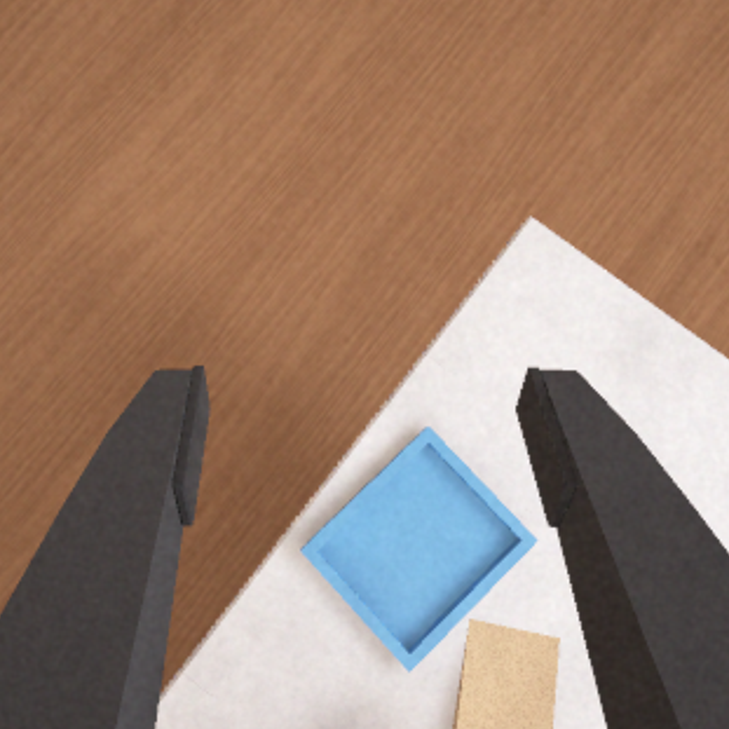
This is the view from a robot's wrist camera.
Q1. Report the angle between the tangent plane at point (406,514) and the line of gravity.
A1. 90 deg

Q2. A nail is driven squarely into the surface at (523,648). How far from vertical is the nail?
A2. 9 deg

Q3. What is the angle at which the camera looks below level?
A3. 81 deg

